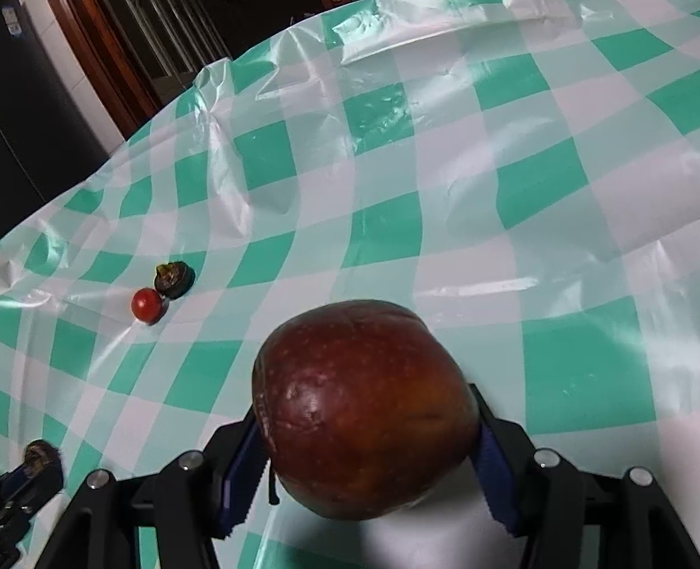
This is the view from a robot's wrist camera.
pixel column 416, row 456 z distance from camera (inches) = 2.9
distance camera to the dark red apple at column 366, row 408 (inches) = 2.9
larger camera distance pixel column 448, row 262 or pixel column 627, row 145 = pixel column 448, row 262
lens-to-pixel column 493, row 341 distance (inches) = 5.7
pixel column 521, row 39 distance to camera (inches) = 7.9
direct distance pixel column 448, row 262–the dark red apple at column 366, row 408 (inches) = 5.2
